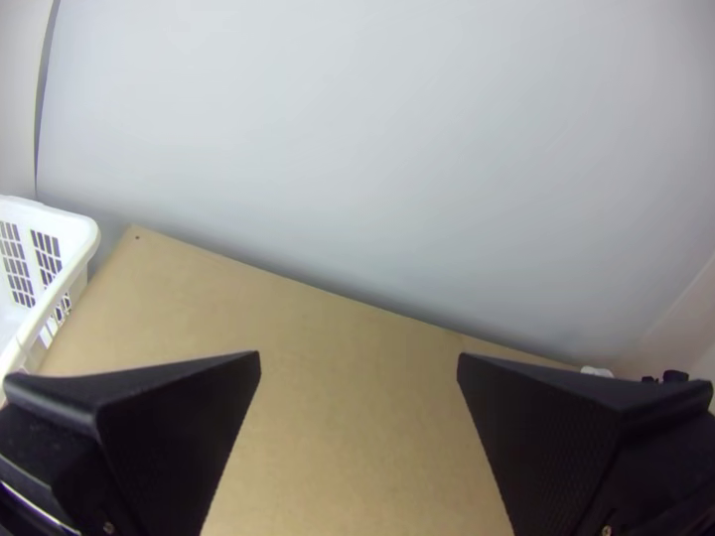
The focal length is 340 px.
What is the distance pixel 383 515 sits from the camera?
1.027 feet

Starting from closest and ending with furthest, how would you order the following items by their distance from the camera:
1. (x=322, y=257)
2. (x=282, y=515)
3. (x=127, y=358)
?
(x=282, y=515)
(x=127, y=358)
(x=322, y=257)

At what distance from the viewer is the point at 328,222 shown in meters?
0.615

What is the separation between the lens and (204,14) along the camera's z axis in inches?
14.92

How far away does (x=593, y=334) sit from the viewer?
86.3 cm

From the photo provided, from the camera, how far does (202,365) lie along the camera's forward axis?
2.97 inches

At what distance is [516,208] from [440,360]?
1.054ft

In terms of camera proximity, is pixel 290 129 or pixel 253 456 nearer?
pixel 253 456

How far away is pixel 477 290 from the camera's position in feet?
2.390

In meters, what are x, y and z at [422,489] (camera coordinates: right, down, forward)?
(0.081, 0.276, 0.357)

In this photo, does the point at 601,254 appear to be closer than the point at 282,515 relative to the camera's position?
No

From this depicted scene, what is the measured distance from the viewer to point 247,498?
0.271 meters

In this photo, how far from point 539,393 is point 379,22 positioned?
0.515 metres

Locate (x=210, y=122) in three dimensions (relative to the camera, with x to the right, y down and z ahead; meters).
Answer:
(-0.241, -0.240, 0.490)

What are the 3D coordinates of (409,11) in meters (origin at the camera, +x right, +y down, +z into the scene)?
(0.076, -0.375, 0.394)

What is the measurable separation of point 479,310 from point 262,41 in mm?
705

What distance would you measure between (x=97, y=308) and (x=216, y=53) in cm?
40.6

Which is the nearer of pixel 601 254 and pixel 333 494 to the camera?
pixel 333 494

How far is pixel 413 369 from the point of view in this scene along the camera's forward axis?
0.518m

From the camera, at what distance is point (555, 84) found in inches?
17.63

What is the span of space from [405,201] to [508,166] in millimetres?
199

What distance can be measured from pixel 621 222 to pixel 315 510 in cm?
82.0

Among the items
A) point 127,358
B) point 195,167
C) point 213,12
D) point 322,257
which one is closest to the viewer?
point 127,358
